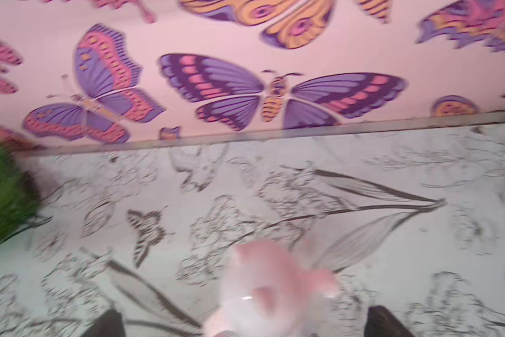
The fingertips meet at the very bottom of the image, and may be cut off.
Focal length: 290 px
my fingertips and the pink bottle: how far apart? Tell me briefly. Close to 4.2 inches.
